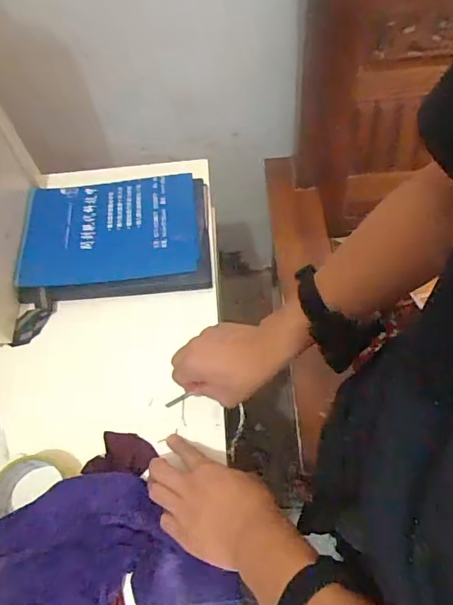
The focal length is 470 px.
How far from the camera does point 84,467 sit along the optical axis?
49.6cm

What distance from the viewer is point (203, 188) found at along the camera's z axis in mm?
664

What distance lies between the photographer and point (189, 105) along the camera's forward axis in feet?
3.128

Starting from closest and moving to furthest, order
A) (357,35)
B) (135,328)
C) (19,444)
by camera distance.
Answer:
(19,444) → (135,328) → (357,35)

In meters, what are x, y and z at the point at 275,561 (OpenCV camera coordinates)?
(0.036, 0.192, 0.348)

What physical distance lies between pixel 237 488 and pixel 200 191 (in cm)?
40.6

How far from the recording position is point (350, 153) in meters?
0.910

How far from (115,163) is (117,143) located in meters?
0.052

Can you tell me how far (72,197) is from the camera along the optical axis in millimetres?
653

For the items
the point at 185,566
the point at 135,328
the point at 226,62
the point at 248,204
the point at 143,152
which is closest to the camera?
the point at 185,566

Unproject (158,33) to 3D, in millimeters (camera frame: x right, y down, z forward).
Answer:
(-114, -449, 785)

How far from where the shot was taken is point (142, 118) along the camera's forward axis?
958 millimetres

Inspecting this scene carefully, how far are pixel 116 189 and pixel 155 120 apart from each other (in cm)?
37.7

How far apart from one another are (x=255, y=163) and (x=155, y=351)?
687mm

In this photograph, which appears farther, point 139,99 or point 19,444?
point 139,99

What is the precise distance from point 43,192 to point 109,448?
0.362 metres

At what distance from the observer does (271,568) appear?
34.7 cm

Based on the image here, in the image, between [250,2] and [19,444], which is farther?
[250,2]

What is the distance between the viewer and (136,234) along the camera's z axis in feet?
2.065

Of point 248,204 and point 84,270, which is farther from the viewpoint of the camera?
point 248,204

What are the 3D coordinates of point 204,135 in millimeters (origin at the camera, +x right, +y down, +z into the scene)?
(-47, -365, 1025)

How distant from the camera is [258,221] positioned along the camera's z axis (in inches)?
48.88

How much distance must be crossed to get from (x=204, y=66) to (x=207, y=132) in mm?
162
